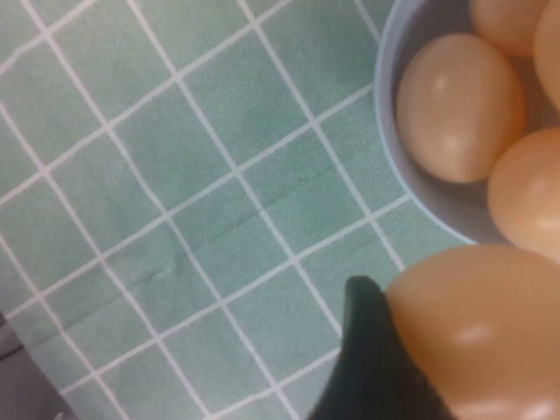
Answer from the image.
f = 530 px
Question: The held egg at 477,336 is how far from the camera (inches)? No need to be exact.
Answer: Around 4 in

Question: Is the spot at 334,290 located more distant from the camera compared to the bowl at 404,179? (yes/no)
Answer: Yes

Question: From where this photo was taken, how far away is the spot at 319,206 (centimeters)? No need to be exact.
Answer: Around 23 cm

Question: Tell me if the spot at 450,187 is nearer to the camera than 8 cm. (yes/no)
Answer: No

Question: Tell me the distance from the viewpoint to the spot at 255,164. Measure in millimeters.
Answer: Around 233 mm

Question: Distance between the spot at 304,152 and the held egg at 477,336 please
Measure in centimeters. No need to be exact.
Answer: Around 14 cm

